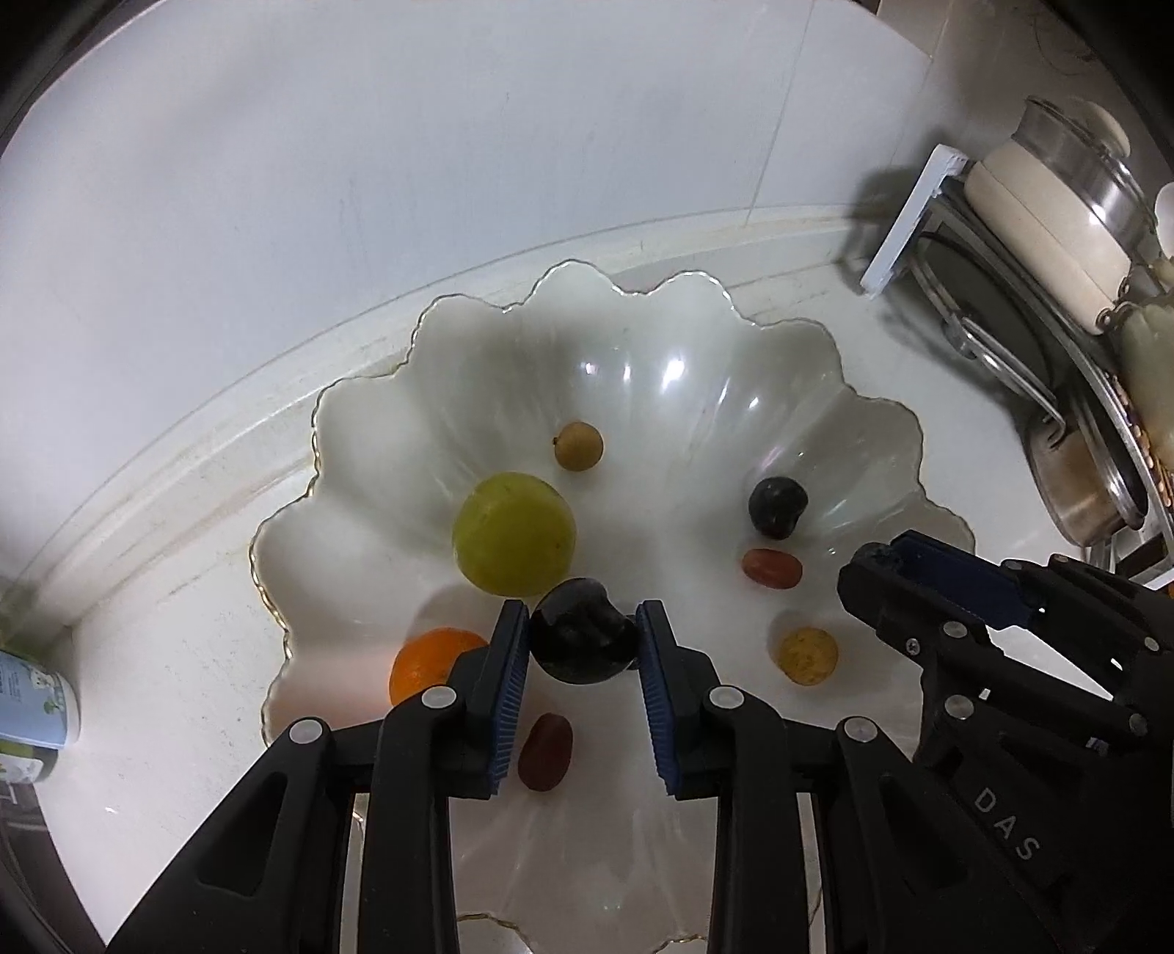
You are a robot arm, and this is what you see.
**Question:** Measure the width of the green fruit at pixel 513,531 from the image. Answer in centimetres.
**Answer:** 4.7 centimetres

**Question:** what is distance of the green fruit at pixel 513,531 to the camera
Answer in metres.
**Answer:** 0.158 metres

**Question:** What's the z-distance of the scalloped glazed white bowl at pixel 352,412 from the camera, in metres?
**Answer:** 0.157 metres

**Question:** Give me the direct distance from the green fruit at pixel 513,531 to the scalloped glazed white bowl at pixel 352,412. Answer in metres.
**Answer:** 0.079 metres

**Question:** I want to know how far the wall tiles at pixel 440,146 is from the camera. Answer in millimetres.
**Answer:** 133 millimetres

